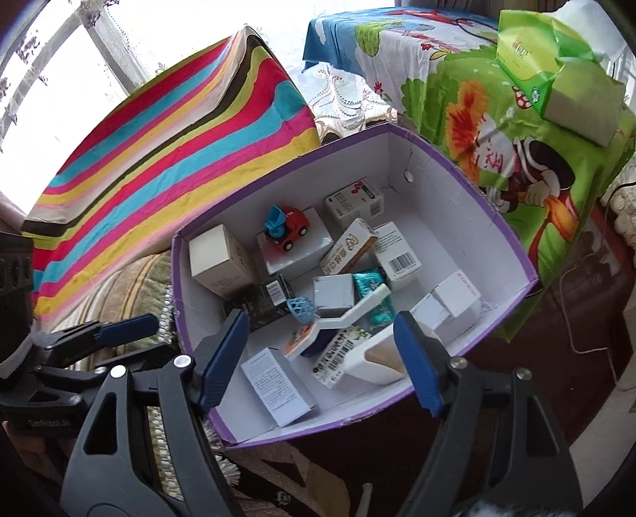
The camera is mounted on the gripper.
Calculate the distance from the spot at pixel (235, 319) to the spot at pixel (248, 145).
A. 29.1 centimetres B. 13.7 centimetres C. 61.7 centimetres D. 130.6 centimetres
A.
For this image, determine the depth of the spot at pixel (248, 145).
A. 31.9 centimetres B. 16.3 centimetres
A.
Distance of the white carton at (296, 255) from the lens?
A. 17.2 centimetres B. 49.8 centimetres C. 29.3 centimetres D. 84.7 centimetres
C.
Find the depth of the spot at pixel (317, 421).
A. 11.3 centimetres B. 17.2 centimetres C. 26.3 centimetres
B.
